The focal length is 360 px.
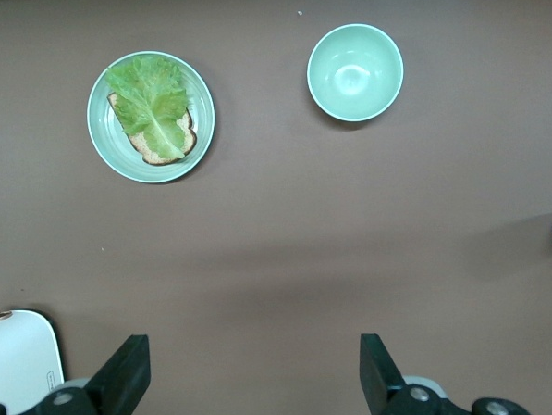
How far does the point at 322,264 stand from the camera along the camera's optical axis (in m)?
0.58

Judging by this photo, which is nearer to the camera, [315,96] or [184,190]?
[315,96]

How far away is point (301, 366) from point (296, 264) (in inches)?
6.92

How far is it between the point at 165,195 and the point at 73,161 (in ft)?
0.54

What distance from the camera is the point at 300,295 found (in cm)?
59.0

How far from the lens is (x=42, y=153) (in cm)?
58.7

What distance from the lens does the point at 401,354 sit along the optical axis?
59.2cm

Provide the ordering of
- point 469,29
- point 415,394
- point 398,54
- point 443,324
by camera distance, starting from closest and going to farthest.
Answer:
point 415,394 < point 398,54 < point 469,29 < point 443,324

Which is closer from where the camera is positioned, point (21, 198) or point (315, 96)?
point (315, 96)

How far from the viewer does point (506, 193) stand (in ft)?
1.83

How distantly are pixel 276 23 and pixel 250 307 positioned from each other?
453 millimetres

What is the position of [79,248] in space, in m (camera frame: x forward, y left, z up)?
(0.600, 0.329, -0.069)

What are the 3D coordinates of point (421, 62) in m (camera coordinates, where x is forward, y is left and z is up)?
(0.546, -0.223, 0.223)

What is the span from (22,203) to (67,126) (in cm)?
15.2

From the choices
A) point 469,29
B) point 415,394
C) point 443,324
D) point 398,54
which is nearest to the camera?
point 415,394

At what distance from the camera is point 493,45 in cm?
53.9

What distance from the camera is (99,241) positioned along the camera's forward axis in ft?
1.96

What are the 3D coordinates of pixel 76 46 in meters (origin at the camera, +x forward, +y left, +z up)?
(0.567, 0.318, 0.255)

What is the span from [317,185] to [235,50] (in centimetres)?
24.7

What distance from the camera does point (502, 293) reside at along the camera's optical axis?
0.57m

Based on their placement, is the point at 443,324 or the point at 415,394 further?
the point at 443,324

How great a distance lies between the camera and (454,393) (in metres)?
0.59

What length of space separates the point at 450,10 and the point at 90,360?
0.82m
